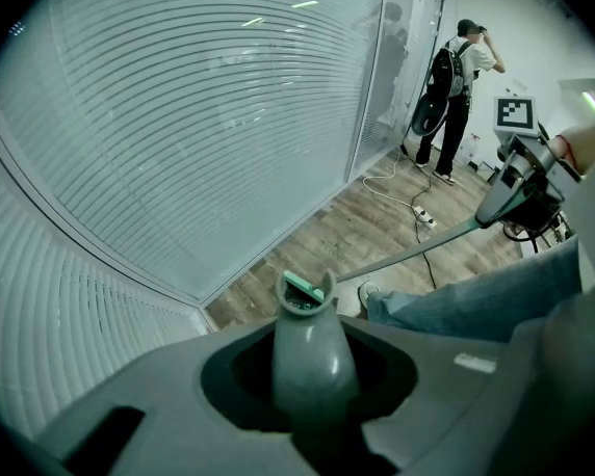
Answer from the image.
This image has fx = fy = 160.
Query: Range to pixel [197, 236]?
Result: 48.5 cm
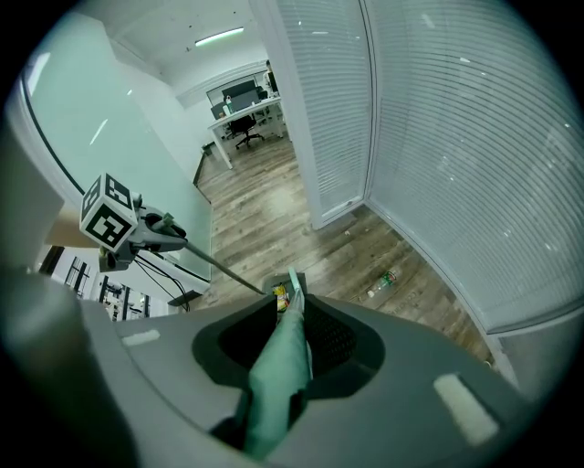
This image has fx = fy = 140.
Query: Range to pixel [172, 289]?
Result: 80.2 cm
